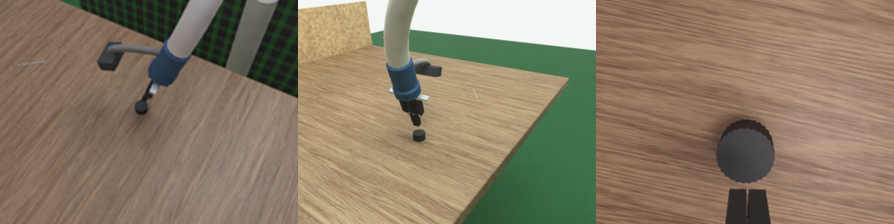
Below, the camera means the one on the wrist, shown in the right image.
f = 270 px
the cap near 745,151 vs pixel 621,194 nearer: the cap near 745,151
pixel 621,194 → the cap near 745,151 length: 90 millimetres
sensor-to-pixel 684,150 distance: 158 millimetres
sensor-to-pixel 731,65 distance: 145 millimetres
